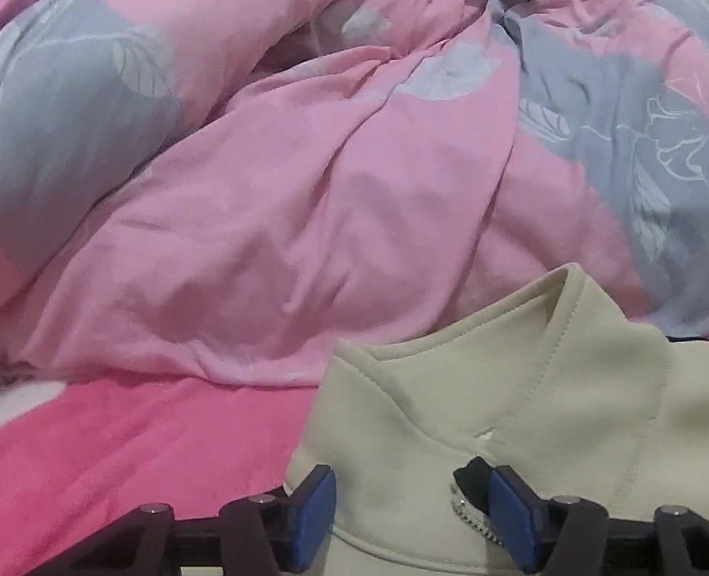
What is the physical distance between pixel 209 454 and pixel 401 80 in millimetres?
285

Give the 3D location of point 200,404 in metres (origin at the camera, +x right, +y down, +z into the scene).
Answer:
(-0.073, 0.053, 0.219)

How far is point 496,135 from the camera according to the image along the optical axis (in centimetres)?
26.8

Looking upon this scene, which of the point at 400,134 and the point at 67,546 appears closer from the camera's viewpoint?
the point at 67,546

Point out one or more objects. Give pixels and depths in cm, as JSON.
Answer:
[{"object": "pink bedsheet", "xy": [78, 459], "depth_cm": 18.5}]

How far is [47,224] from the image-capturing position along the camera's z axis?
23.0cm

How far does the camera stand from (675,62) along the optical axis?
0.947 ft

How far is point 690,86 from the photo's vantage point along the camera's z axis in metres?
0.276

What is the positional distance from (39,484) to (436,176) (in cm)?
23.9

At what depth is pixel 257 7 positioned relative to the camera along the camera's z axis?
1.000ft

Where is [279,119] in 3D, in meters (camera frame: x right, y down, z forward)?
(-0.046, -0.101, 0.280)

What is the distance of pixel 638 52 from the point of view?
31.0 centimetres

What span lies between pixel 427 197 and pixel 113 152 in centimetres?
17.3

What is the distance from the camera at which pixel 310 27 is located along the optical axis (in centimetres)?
39.1

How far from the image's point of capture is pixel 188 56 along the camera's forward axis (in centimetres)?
26.4

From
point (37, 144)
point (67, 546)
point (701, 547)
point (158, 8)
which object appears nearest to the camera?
point (701, 547)

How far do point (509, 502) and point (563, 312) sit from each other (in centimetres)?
9.2

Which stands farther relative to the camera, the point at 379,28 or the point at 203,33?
the point at 379,28
